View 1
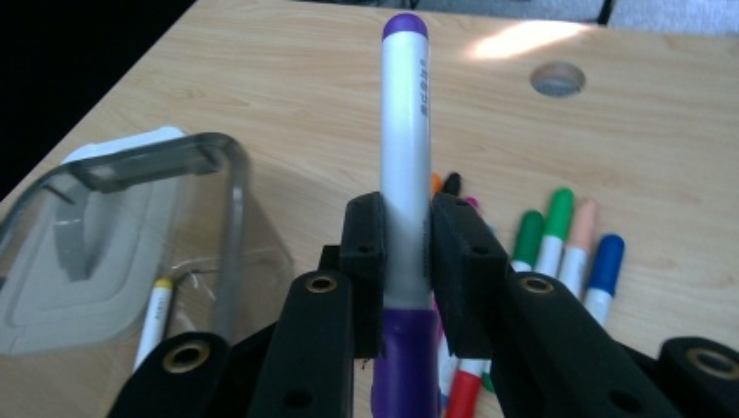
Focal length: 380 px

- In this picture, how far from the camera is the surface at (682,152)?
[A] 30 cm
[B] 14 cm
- [A] 30 cm
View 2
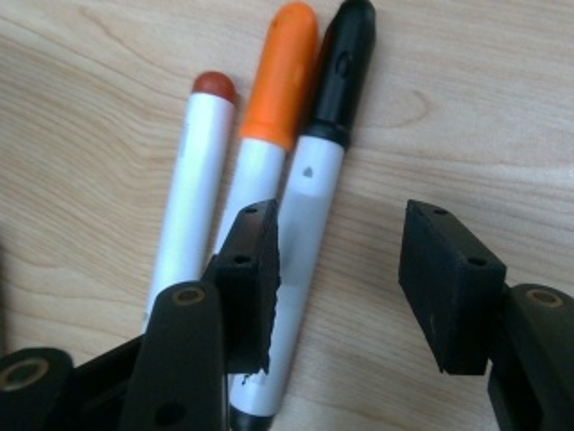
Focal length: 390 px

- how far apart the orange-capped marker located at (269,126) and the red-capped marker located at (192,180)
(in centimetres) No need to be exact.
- 3 cm
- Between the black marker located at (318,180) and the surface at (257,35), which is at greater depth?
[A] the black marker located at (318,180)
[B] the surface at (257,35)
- [B] the surface at (257,35)
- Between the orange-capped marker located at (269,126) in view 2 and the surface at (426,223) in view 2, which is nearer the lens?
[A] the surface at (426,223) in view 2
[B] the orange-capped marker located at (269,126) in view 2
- [A] the surface at (426,223) in view 2
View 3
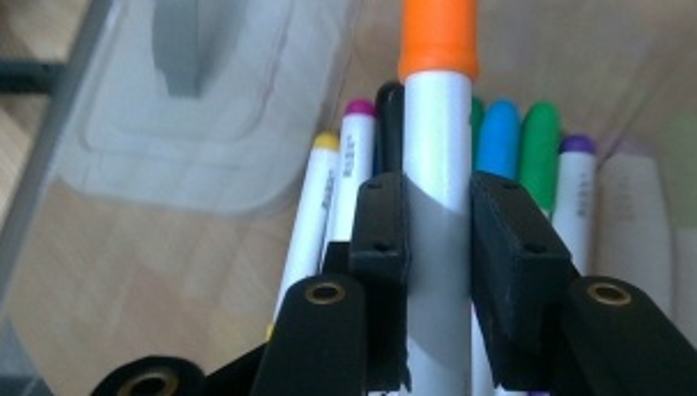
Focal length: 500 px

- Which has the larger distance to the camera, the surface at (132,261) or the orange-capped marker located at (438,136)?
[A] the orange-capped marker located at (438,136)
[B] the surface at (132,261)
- [B] the surface at (132,261)
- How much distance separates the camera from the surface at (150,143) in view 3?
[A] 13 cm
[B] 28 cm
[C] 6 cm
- [B] 28 cm
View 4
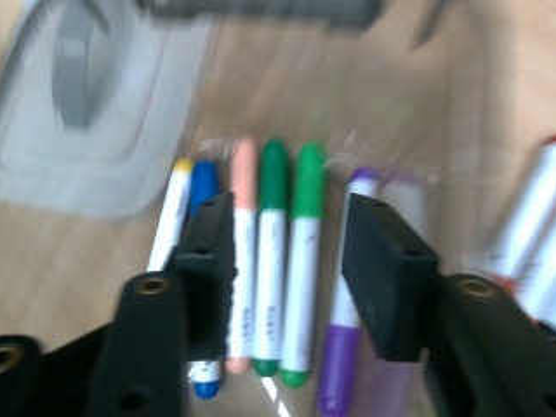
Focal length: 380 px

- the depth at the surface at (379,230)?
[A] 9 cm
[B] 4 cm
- [A] 9 cm
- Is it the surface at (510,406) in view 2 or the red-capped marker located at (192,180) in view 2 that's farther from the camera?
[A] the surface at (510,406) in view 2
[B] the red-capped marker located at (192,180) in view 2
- [B] the red-capped marker located at (192,180) in view 2
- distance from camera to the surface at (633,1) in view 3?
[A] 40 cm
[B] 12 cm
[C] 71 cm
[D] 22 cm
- [D] 22 cm
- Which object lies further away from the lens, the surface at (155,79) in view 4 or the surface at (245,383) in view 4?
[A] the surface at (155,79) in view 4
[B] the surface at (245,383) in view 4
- [A] the surface at (155,79) in view 4
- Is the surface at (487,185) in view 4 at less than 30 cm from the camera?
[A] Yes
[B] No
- [A] Yes
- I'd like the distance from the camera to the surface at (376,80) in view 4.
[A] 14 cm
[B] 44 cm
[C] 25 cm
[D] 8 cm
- [C] 25 cm
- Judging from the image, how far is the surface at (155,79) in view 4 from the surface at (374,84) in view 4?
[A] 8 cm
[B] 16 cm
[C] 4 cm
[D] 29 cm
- [B] 16 cm
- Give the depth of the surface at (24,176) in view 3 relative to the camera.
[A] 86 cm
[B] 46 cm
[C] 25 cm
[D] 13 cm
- [D] 13 cm
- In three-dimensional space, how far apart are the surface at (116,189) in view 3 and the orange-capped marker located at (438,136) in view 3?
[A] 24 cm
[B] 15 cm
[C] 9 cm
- [A] 24 cm
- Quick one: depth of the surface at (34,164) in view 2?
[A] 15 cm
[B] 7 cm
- [A] 15 cm
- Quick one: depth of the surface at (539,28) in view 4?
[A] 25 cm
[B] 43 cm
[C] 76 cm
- [A] 25 cm
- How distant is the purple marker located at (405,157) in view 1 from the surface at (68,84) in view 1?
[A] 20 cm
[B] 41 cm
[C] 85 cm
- [C] 85 cm
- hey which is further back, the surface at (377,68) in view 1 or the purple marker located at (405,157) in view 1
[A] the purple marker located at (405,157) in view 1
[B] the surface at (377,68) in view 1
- [B] the surface at (377,68) in view 1
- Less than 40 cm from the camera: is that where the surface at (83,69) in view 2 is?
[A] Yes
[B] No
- [A] Yes
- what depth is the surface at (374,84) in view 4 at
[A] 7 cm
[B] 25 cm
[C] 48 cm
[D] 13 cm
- [B] 25 cm
